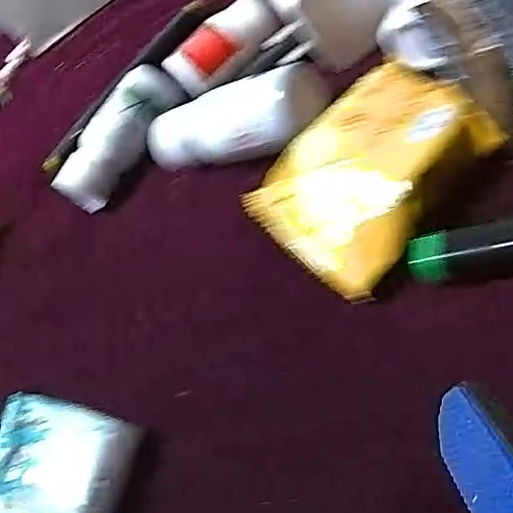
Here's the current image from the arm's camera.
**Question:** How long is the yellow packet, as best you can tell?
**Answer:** Around 3.0 inches.

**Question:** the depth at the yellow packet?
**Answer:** Around 7.2 inches.

